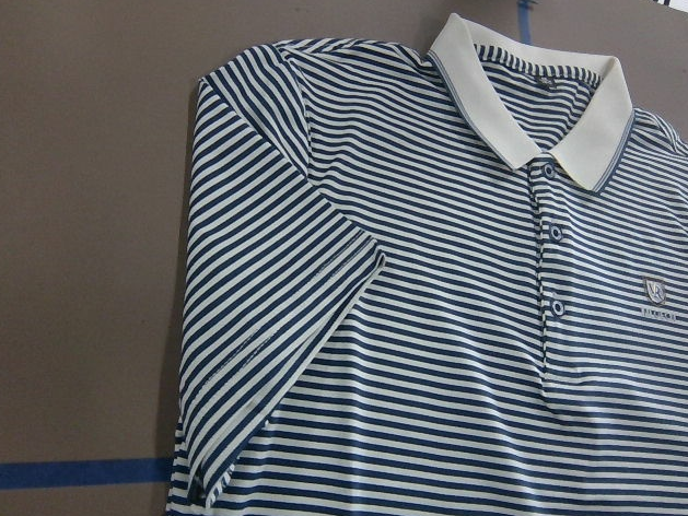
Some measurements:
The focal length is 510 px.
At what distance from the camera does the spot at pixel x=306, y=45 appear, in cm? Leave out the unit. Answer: 32.5
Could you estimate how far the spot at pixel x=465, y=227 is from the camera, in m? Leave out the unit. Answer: 0.326
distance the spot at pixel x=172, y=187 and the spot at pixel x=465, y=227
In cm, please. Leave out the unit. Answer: 17.9
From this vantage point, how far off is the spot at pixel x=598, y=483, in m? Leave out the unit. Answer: 0.295
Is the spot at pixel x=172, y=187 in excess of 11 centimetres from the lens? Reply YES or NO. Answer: YES.
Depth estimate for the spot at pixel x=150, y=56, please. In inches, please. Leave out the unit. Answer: 11.3
